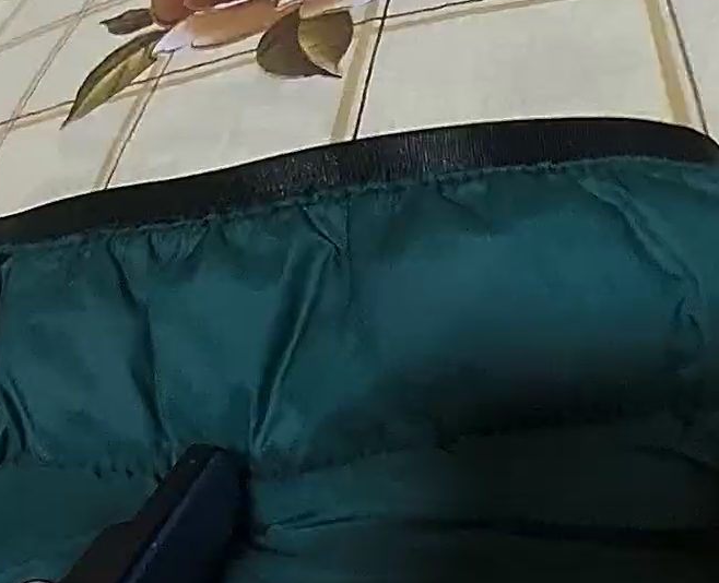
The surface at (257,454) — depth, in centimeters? 12.9 centimeters.
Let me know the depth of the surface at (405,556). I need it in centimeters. It's about 11.1 centimeters away.
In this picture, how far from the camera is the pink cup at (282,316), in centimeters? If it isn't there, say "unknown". unknown
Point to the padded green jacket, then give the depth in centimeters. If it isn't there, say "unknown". (275,345), 13.0 centimeters
